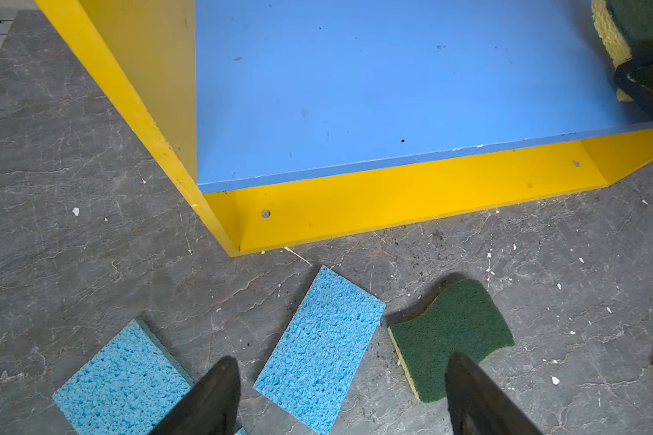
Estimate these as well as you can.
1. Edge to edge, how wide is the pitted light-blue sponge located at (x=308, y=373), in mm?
Roughly 74 millimeters.
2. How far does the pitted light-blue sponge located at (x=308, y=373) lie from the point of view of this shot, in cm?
Roughly 26.7 centimeters.
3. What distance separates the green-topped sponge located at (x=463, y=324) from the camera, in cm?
Roughly 28.9 centimeters.
